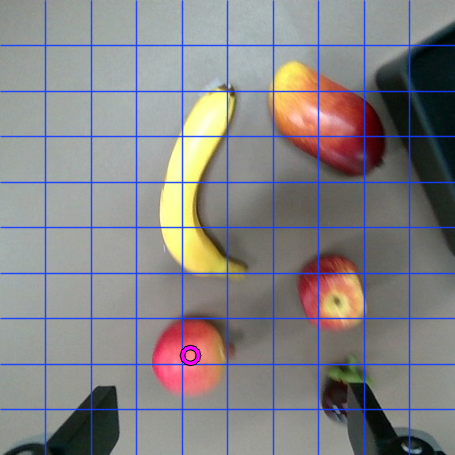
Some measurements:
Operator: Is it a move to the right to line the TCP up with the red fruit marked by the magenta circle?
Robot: Nope
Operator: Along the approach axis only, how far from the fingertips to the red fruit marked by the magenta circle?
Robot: About 9 inches
